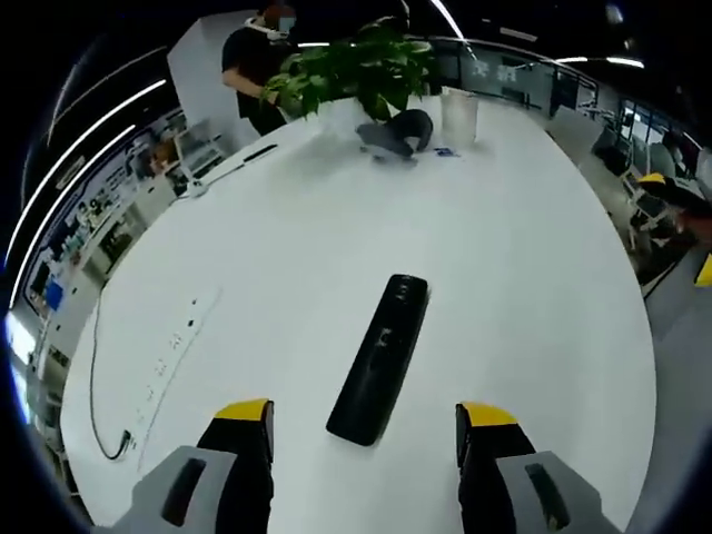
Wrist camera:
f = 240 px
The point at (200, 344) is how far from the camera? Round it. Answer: About 0.22 m
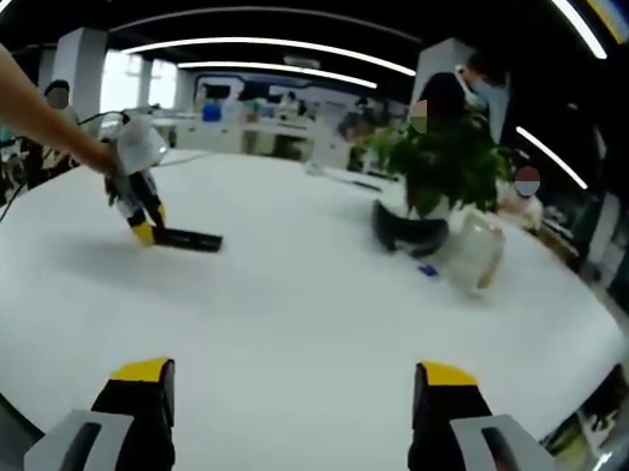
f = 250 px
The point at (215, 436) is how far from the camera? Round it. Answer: About 0.15 m
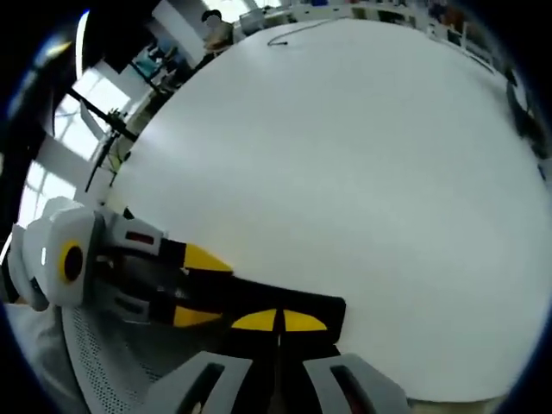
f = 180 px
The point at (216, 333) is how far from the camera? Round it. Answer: About 0.14 m
